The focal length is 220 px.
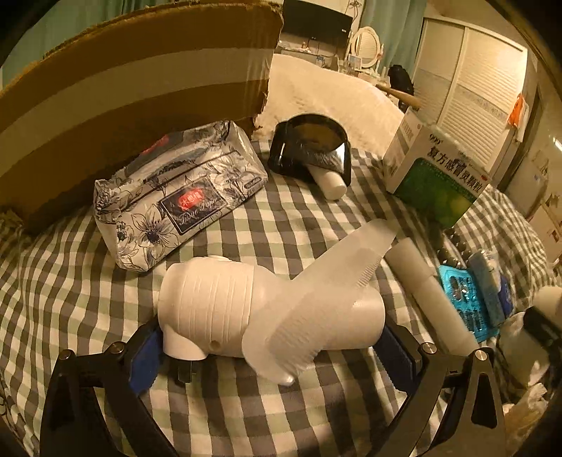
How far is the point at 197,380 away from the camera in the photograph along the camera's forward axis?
78 millimetres

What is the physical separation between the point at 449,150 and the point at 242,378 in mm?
211

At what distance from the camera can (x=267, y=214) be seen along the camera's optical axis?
142 millimetres

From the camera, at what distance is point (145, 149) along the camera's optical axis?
0.136 meters

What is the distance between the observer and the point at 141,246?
0.103 metres

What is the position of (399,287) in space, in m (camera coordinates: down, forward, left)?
(0.032, 0.125, -0.084)

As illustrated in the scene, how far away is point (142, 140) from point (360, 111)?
31.6 cm

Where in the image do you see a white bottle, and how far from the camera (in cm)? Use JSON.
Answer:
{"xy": [331, 184], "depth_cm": 15.8}

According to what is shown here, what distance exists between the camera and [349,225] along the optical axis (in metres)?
0.149

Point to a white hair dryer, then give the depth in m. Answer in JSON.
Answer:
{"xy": [211, 309], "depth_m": 0.073}

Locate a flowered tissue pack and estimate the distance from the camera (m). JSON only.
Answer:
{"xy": [176, 197], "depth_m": 0.115}

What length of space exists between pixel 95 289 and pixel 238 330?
9.2 centimetres

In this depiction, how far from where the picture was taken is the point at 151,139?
13.2cm

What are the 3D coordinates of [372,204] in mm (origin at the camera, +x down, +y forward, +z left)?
(-31, 172, -86)

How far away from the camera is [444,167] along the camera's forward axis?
0.136 meters

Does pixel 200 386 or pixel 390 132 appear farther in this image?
pixel 390 132

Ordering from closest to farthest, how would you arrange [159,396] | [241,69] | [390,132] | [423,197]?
[159,396] < [241,69] < [423,197] < [390,132]

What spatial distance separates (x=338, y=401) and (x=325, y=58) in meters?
2.353

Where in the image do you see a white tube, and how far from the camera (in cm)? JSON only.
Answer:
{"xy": [429, 292], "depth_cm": 11.0}

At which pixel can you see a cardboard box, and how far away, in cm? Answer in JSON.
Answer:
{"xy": [123, 88], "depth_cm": 8.4}

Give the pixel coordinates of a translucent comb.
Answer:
(327, 281)

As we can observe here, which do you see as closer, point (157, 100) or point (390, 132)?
point (157, 100)

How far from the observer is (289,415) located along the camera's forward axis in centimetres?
7.0
